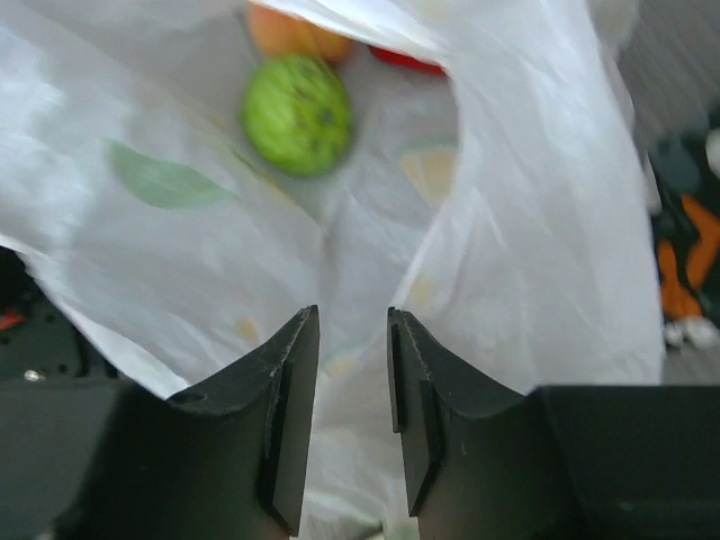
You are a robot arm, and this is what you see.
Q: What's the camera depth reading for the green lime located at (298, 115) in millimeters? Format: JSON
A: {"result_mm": 266}
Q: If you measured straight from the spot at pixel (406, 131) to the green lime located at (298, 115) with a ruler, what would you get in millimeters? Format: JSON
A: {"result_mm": 82}
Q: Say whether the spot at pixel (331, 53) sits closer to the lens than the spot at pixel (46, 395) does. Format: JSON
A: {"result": false}
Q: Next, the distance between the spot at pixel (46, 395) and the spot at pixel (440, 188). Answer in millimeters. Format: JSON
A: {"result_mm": 282}
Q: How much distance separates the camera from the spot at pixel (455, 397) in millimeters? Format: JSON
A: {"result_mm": 77}
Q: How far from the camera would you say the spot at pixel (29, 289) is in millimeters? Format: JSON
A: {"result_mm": 326}
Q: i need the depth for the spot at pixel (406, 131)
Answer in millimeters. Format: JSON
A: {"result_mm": 309}
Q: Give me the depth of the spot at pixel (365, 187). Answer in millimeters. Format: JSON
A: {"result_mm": 307}
